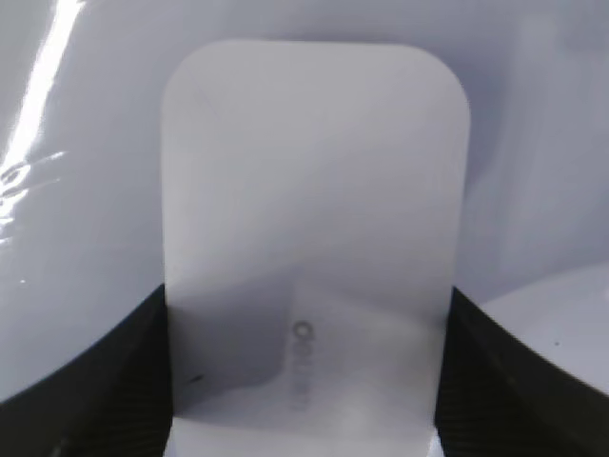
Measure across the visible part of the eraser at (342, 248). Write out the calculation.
True size ≈ 6.1 cm
Edge pixels: (164, 248), (455, 248)
Apparent size = 455 − 164 = 291 px
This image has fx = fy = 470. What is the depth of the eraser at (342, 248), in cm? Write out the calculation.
Distance = focal length × true size ÷ apparent size = 470 × 6.1 ÷ 291 = 9.9 cm
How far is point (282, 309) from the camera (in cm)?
10.0
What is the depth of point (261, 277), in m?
0.098
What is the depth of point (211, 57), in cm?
9.0
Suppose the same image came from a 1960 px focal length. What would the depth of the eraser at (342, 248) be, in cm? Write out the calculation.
Distance = focal length × true size ÷ apparent size = 1960 × 6.1 ÷ 291 = 41.1 cm
